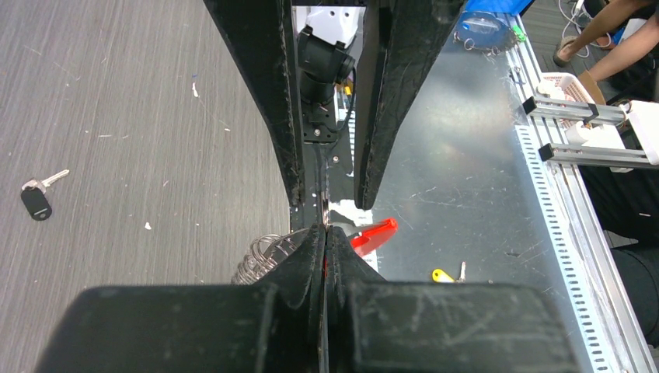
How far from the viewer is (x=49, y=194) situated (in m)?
0.433

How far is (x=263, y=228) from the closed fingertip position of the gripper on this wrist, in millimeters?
346

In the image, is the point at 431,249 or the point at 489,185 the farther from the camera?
the point at 489,185

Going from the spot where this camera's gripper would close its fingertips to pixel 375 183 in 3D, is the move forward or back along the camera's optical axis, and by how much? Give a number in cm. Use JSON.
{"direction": "back", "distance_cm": 2.6}

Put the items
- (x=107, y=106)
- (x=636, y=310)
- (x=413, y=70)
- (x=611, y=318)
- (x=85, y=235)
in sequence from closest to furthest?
(x=413, y=70), (x=85, y=235), (x=107, y=106), (x=611, y=318), (x=636, y=310)

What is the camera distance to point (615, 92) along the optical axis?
2.150 metres

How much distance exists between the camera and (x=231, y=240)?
464 millimetres

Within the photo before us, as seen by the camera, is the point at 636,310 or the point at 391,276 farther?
the point at 636,310

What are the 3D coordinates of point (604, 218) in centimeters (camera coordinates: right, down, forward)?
(70.6, 7.7, 85.2)

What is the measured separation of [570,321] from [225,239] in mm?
556

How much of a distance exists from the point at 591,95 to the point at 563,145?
44.85 inches

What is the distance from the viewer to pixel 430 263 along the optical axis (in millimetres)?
518

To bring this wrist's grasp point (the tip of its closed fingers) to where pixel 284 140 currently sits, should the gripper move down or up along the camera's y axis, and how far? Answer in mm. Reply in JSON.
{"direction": "up", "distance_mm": 33}

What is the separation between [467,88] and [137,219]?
646 mm

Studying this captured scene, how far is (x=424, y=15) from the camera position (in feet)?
0.262

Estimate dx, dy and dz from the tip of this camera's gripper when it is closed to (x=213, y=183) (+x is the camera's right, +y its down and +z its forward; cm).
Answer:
(-16.7, -2.6, 34.0)

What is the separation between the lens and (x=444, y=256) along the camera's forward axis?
528 mm

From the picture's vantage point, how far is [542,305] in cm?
3.4

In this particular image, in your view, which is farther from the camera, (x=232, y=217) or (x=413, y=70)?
(x=232, y=217)

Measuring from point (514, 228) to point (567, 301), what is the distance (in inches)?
5.57

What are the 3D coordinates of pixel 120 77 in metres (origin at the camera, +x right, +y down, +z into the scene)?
(-0.328, -0.175, 0.522)

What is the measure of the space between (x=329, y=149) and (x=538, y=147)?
44.0 cm

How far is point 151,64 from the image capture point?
1.785 feet

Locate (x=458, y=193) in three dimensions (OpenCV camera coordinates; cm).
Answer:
(22.4, 0.9, 58.2)

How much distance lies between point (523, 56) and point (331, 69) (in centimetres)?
56.2

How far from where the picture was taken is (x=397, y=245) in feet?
1.698

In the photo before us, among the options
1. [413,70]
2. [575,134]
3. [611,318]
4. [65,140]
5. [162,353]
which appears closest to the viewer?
[162,353]
